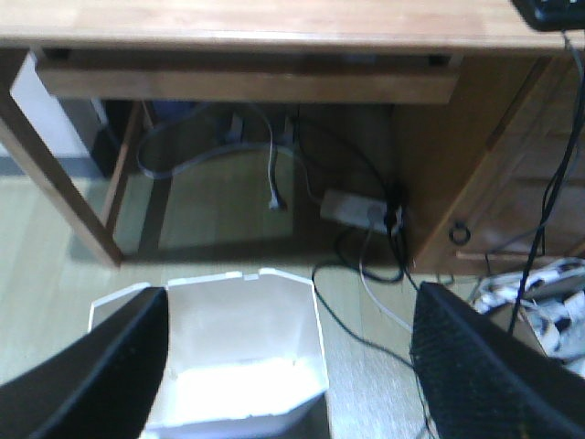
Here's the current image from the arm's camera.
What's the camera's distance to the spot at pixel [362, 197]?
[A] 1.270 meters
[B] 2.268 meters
[A]
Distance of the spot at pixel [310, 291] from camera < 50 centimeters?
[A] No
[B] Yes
[A]
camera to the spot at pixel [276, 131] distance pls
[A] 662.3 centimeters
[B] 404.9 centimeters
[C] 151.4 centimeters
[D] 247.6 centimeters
[C]
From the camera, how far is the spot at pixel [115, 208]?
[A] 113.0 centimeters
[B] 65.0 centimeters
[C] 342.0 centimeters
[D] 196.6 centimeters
[A]
